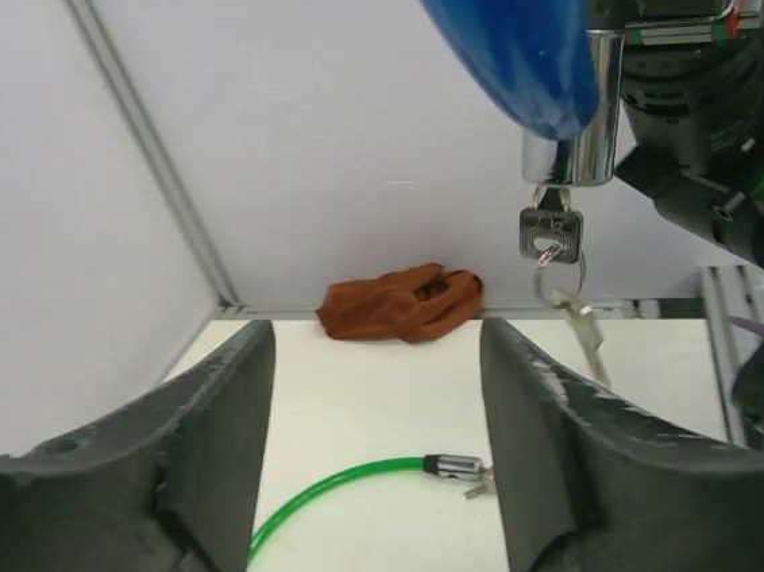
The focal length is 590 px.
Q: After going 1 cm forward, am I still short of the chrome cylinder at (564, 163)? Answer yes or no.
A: Yes.
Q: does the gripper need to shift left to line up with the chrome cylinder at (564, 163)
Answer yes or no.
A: No.
